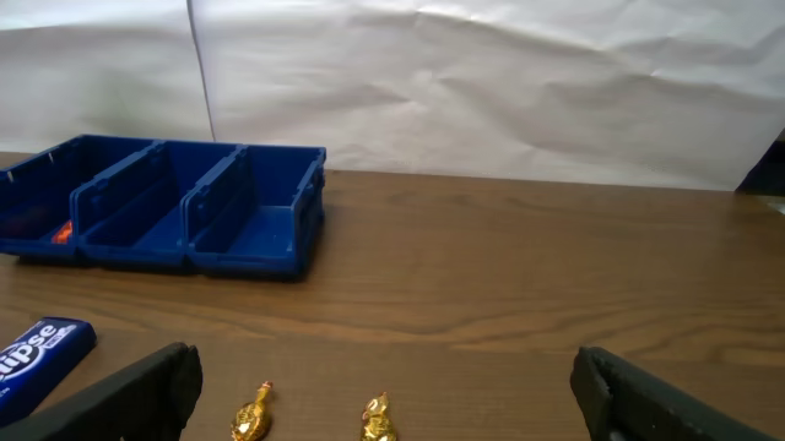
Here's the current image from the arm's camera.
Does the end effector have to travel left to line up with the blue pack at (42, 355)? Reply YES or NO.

YES

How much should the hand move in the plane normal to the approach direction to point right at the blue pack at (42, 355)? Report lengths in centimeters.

Left 23.3 cm / down 12.8 cm

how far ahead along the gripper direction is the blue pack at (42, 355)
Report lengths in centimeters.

Approximately 11.4 cm

